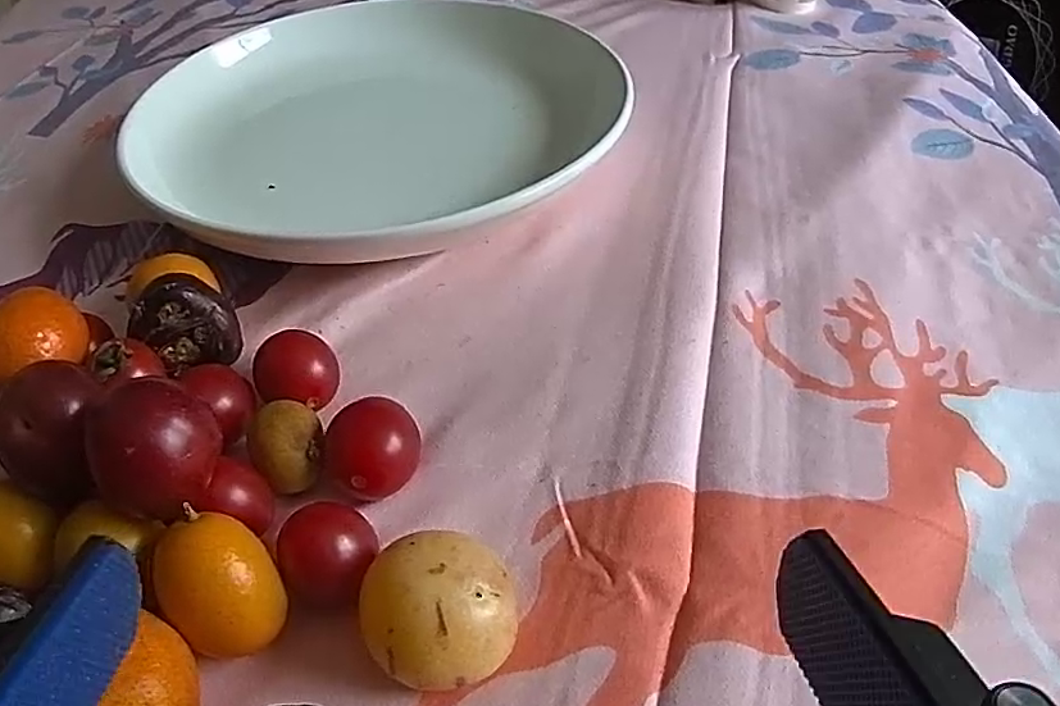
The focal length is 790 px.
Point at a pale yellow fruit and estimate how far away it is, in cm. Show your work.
Pixel: (438, 610)
Edge pixels: (359, 611), (518, 611)
Apparent size = 518 - 359 = 159 px
Physical size ≈ 4.0 cm
Distance = focal length * physical size / apparent size = 790 * 4.0 / 159 = 19.9 cm
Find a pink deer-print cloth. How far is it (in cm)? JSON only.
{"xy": [837, 292], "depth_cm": 29.2}
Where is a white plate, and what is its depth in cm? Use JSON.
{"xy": [367, 130], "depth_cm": 40.4}
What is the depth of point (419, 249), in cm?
30.3
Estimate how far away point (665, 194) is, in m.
0.352
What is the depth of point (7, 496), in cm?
20.7
